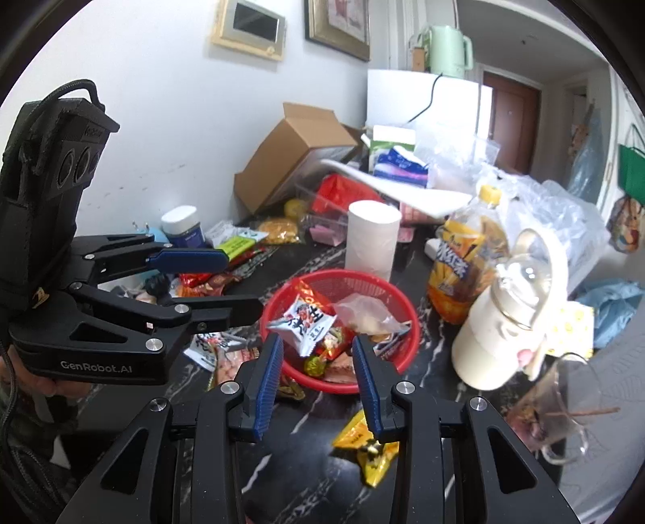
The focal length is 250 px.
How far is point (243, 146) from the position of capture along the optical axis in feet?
1.75

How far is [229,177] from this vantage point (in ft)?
1.77

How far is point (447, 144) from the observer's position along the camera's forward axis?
49.8 centimetres

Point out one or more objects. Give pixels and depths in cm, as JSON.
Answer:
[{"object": "dark marbled bench", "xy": [306, 475], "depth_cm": 18.4}, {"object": "yellow foil packet", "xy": [369, 449], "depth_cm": 17.4}]

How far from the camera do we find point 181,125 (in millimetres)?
372

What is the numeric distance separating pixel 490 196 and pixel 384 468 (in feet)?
1.03

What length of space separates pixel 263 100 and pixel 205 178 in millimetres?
267

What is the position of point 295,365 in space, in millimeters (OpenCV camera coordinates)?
(-24, 101, 266)

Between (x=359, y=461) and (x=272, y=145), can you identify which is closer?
(x=359, y=461)

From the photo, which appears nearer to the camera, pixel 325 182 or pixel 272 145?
pixel 272 145

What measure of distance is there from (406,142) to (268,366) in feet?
2.28

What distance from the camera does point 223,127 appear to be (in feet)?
1.51

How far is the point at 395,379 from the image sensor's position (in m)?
0.08

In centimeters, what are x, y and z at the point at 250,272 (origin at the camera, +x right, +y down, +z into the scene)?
(-11.9, -0.6, 43.6)

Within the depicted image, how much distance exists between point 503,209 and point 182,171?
62.1 centimetres

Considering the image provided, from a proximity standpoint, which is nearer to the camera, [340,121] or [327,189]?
[327,189]

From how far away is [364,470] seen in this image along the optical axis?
0.17 m

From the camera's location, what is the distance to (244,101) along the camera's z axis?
472 millimetres
